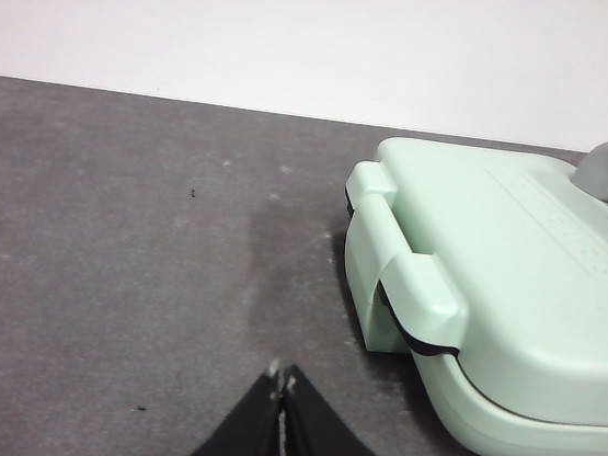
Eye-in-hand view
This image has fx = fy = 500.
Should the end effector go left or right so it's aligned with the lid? right
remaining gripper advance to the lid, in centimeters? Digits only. 14.6
